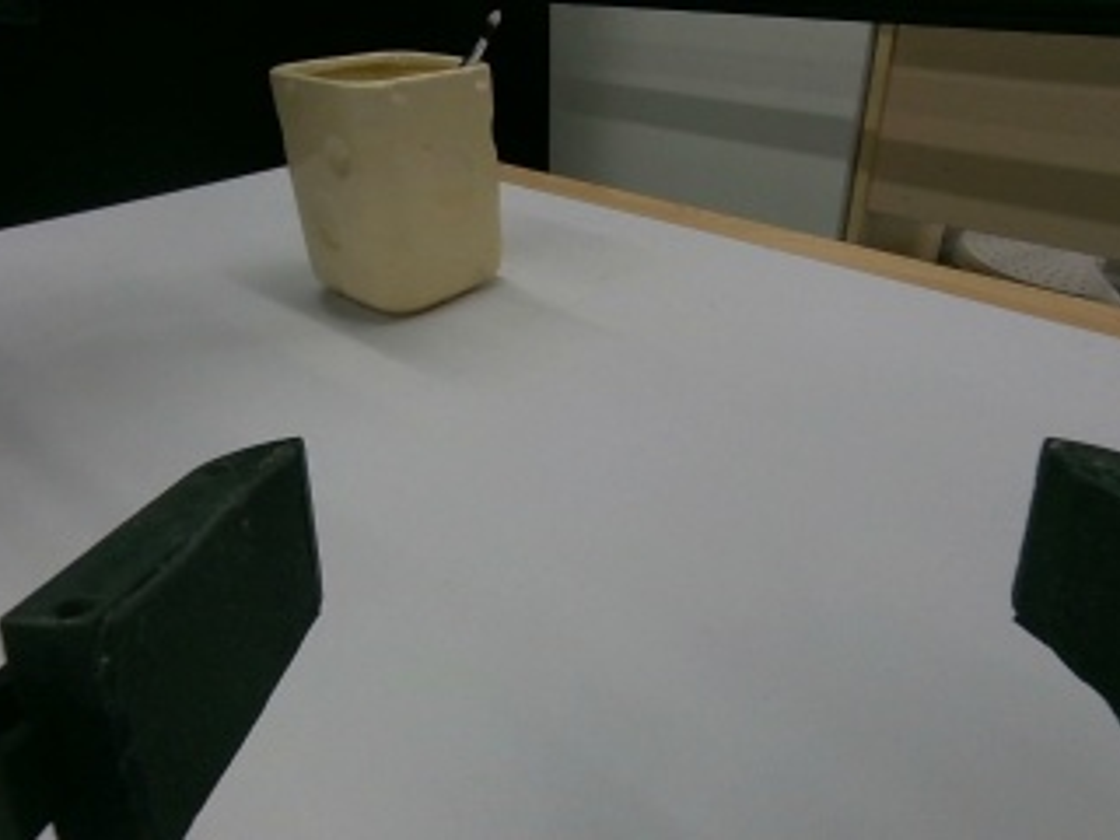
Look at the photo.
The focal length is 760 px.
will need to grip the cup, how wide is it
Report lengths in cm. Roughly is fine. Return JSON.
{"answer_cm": 10}
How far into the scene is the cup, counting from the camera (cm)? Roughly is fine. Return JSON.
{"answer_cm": 32}
